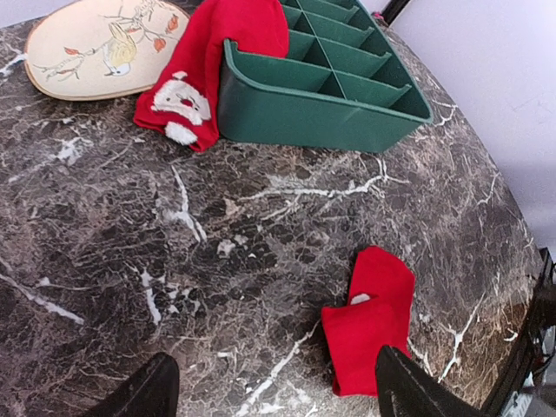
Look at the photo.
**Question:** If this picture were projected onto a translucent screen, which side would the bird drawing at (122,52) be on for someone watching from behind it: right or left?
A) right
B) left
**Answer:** A

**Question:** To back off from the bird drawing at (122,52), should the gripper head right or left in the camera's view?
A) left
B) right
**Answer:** B

